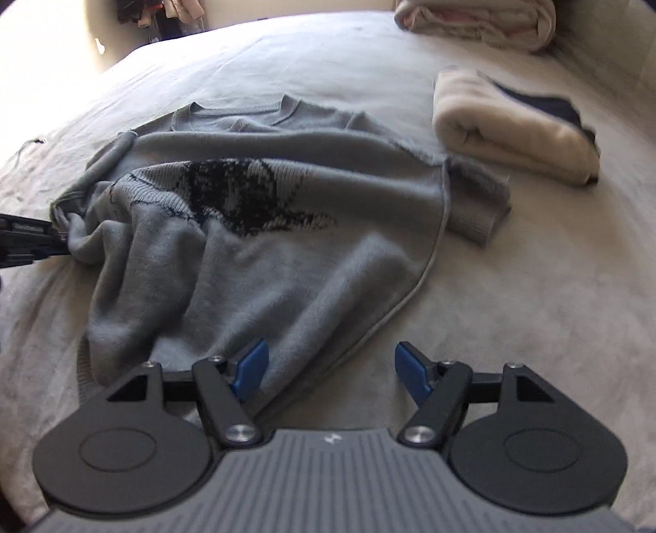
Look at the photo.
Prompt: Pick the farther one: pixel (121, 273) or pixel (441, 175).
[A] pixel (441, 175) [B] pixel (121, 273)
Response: A

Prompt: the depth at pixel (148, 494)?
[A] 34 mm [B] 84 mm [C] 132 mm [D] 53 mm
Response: A

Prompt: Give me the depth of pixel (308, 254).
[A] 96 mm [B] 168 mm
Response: B

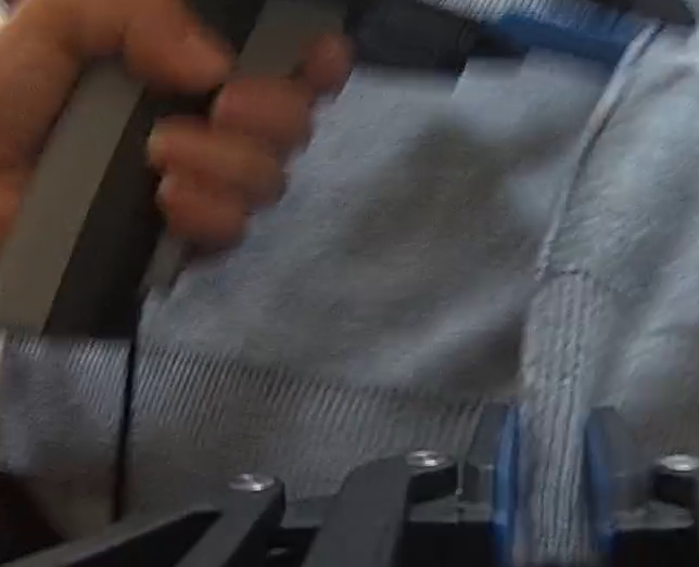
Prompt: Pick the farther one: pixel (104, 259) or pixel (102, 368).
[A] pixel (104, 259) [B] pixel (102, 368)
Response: B

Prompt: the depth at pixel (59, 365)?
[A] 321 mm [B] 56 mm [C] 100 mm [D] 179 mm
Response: A

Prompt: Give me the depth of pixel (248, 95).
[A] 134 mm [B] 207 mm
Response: B

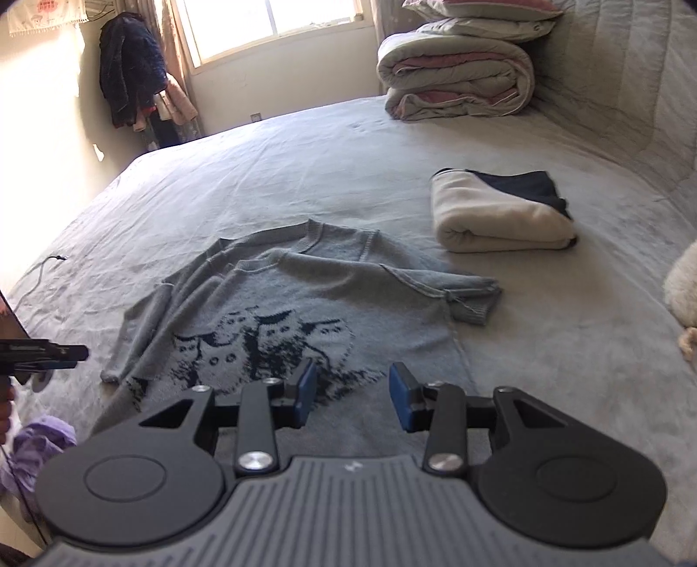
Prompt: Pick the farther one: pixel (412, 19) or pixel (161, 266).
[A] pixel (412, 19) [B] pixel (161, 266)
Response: A

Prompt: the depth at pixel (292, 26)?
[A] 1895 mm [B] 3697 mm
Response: A

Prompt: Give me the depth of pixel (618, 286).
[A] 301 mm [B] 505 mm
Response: A

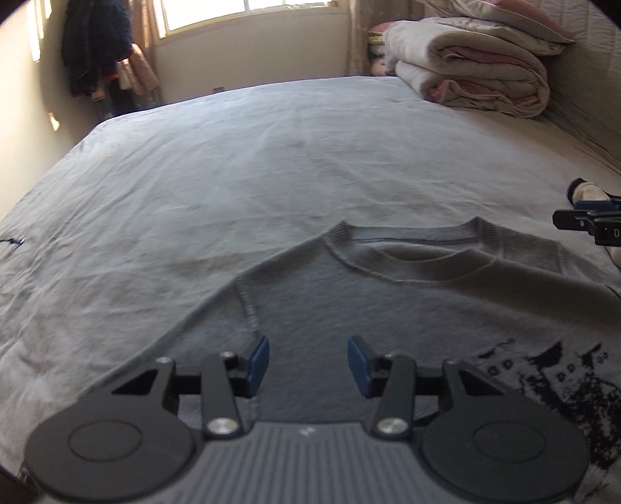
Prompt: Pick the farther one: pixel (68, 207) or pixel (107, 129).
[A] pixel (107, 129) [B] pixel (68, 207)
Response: A

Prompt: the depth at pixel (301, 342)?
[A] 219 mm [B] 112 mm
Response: A

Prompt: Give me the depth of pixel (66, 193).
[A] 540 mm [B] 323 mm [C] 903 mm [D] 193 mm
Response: A

